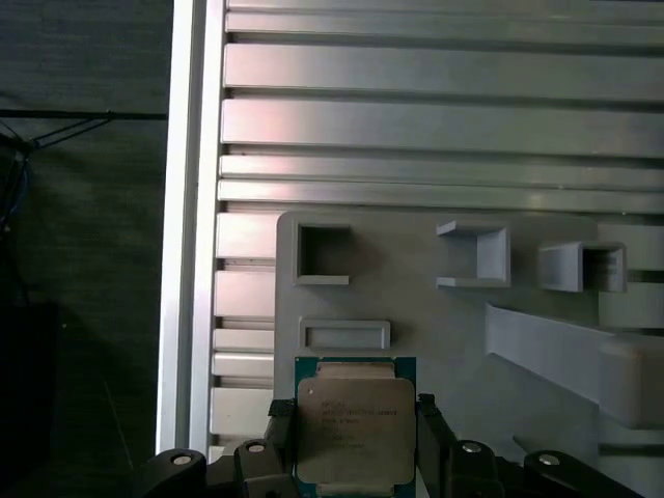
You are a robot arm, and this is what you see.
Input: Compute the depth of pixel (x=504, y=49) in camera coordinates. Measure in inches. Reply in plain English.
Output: The depth is 11.4 inches.
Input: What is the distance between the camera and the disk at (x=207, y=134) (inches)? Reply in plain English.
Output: The camera can't see the disk from here.
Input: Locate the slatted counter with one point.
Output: (x=415, y=125)
